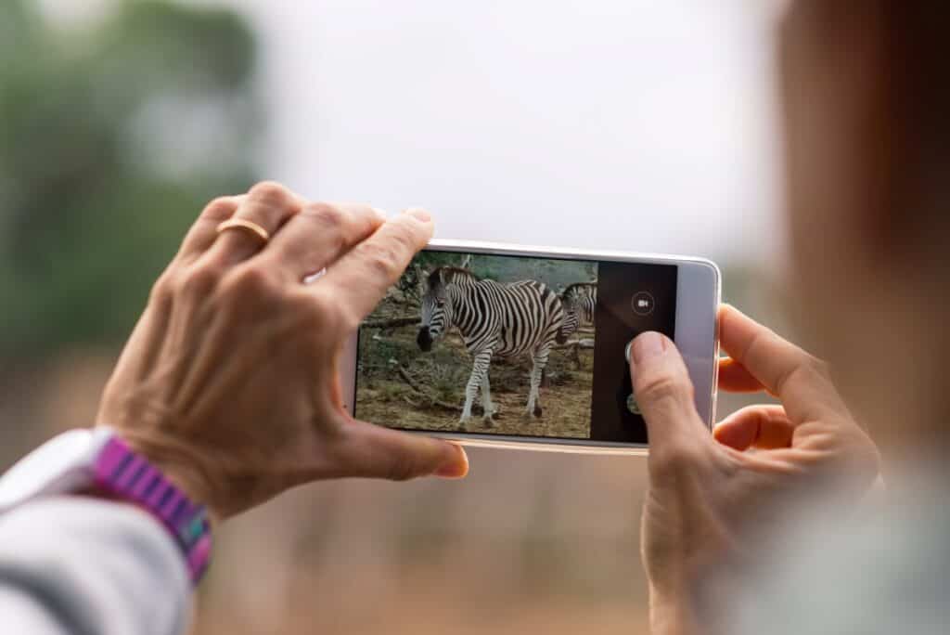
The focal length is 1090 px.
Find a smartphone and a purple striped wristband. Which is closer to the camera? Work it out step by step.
Smartphone: at (529, 343), depth ≈ 44.6 cm
Purple striped wristband: at (156, 501), depth ≈ 33.6 cm
Depths: 33.6 < 44.6
Answer: purple striped wristband
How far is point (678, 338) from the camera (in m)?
0.446
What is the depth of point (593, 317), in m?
0.449
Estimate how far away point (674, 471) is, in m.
0.387
